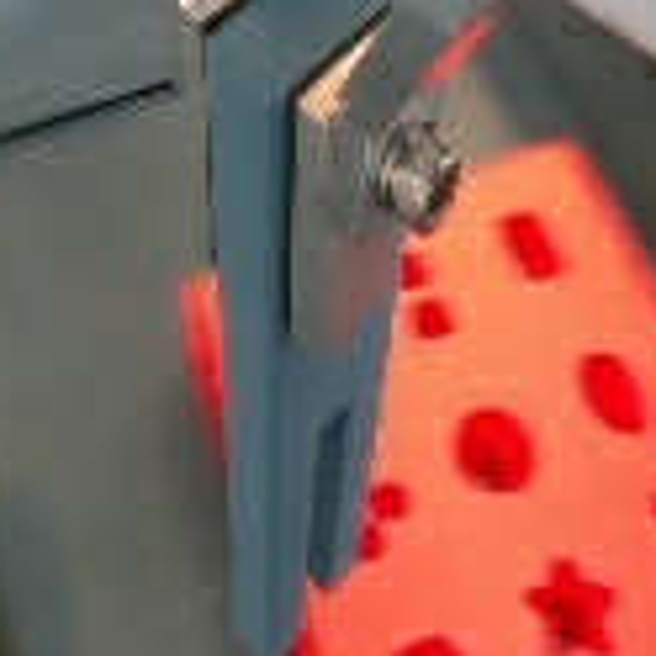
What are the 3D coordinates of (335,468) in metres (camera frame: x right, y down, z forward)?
(0.002, 0.027, 0.214)

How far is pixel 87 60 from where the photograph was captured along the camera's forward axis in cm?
53.1

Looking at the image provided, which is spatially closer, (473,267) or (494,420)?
(494,420)

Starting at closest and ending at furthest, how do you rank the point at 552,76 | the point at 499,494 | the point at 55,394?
the point at 499,494
the point at 55,394
the point at 552,76

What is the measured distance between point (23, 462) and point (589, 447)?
0.290 meters

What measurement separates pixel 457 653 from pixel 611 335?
157mm

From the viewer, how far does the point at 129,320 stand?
47.3cm

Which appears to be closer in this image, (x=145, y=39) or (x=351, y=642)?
(x=351, y=642)

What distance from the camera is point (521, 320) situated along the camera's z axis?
1.440 ft

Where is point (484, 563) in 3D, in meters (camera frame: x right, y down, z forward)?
(0.070, 0.081, 0.377)

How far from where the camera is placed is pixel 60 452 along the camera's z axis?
1.418ft

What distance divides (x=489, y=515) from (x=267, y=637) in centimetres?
18.6

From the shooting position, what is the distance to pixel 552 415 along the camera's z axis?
1.363 feet

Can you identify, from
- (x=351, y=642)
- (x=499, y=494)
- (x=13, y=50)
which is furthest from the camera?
(x=13, y=50)

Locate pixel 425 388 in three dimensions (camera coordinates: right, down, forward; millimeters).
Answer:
(48, 23, 414)

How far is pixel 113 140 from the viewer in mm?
530

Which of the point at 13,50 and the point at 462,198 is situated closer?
the point at 462,198

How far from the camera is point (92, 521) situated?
0.417 m

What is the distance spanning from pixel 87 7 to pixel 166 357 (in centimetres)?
18.8

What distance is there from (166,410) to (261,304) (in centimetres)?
31.5

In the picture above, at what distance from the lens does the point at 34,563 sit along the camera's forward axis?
404 mm

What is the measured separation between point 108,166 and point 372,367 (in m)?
0.371

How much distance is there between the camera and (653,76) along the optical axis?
0.513 meters
